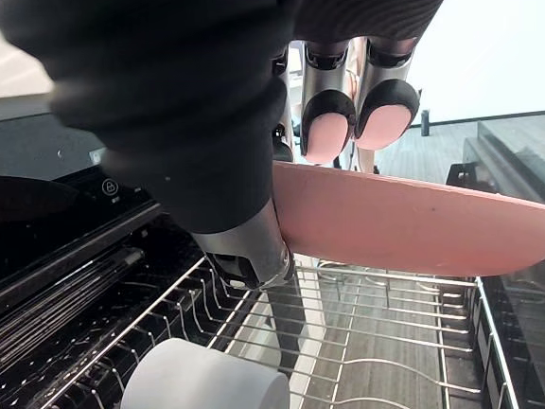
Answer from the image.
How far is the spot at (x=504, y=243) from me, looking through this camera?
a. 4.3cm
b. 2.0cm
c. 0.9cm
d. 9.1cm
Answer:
d
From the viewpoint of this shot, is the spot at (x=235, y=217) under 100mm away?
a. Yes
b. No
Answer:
a
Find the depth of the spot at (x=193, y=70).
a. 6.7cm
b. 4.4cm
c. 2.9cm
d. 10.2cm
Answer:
b
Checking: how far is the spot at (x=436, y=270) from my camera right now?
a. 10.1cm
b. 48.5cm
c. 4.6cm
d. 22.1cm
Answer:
a
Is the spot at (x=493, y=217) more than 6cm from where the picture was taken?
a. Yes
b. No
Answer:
a
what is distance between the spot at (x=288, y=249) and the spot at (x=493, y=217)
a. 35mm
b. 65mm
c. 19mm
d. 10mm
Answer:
b
